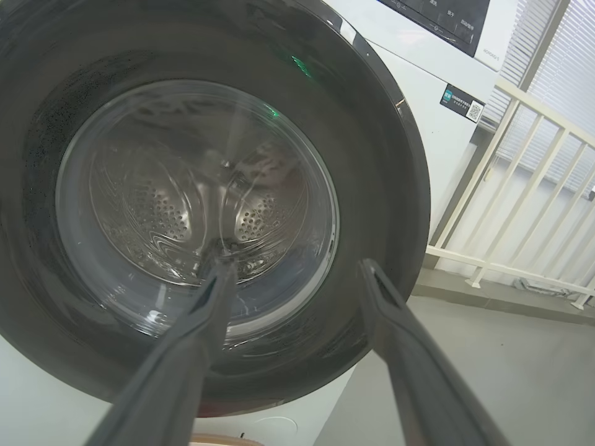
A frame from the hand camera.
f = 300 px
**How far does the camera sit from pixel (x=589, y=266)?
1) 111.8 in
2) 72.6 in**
2

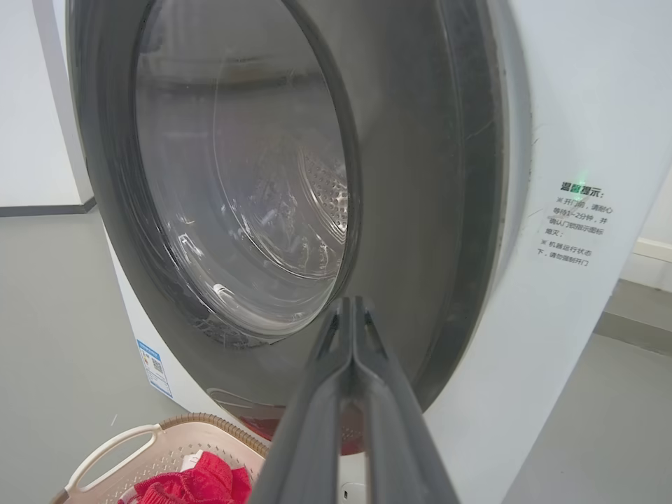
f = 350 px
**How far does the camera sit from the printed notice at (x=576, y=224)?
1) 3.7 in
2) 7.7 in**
2

